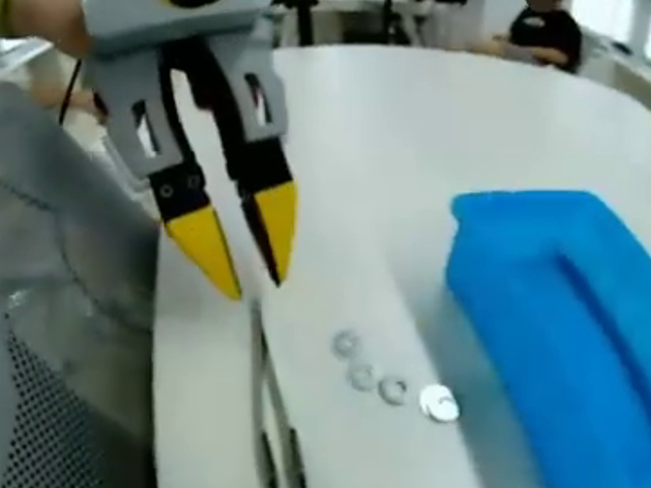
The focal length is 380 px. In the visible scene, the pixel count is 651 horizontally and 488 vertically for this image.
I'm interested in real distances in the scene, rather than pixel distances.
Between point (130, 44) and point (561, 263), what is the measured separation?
27.7 centimetres

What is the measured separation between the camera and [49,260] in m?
0.177

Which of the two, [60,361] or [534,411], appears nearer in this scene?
[534,411]

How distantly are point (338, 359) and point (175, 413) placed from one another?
0.271ft

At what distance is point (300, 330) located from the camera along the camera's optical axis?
0.192m

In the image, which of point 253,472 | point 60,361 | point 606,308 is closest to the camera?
point 253,472

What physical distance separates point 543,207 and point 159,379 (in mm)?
236

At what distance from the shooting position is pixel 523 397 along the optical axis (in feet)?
0.488

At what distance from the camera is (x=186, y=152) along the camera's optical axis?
0.156 metres

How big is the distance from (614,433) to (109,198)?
0.335m

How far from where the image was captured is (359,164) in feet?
1.039

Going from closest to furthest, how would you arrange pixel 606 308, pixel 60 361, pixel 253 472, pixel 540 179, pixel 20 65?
pixel 253 472, pixel 60 361, pixel 606 308, pixel 540 179, pixel 20 65

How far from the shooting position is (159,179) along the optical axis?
0.491 ft

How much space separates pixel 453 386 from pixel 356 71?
493mm

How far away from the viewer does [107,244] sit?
21.6cm

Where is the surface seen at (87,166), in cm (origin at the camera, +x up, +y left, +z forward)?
(5.9, 15.2, 21.3)

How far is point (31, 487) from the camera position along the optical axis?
113 millimetres

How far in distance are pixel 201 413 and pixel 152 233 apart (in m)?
0.149

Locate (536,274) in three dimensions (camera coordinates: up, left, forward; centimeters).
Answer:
(-1.4, -13.9, 22.5)

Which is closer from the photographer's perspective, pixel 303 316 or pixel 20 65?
pixel 303 316

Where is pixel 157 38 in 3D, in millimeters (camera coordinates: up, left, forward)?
(85, 63, 126)

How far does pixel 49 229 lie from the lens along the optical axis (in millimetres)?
181

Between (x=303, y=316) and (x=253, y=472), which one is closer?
(x=253, y=472)
